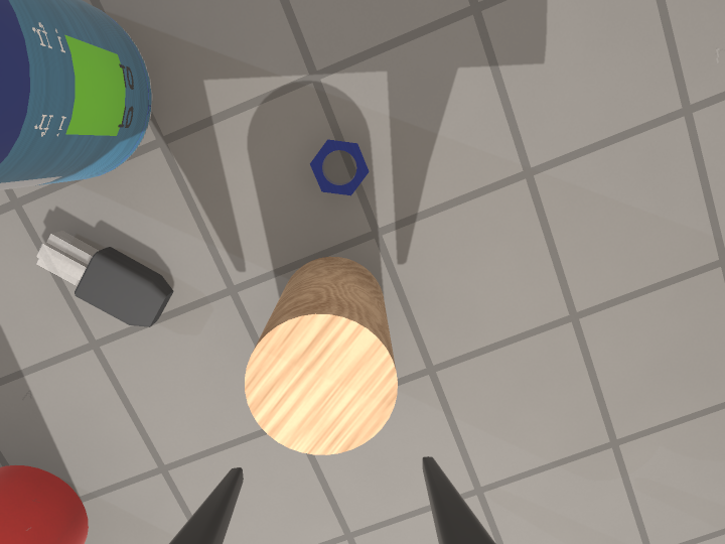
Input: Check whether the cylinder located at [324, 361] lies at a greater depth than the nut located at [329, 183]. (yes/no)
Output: No
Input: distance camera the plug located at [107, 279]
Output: 0.168 metres
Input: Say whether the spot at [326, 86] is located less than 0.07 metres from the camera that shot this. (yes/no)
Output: No
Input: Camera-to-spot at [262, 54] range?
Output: 0.164 metres
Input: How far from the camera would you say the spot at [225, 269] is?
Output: 0.180 metres
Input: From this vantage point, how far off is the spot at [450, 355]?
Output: 0.188 metres
